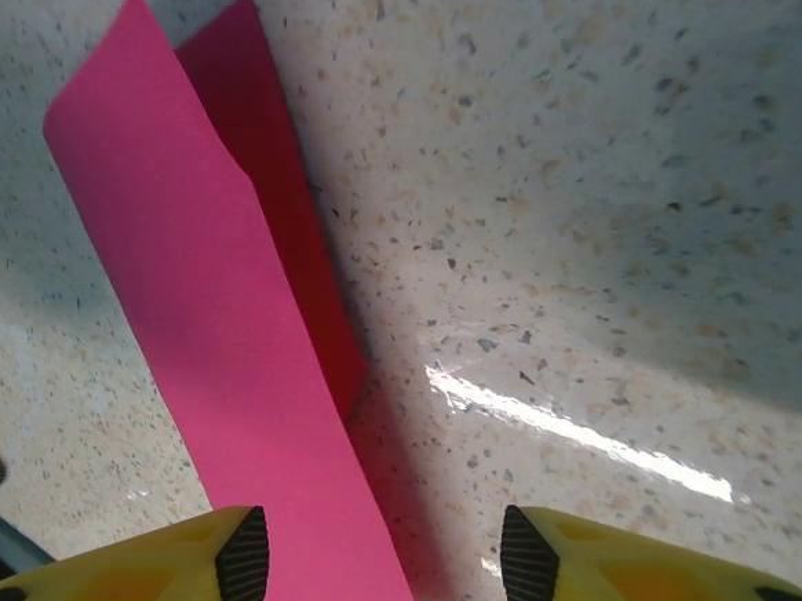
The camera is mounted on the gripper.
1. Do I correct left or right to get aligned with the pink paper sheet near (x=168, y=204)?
Left!
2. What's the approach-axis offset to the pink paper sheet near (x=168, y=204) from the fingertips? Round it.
About 0.08 m.
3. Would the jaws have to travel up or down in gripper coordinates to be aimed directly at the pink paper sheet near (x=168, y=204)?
Up.
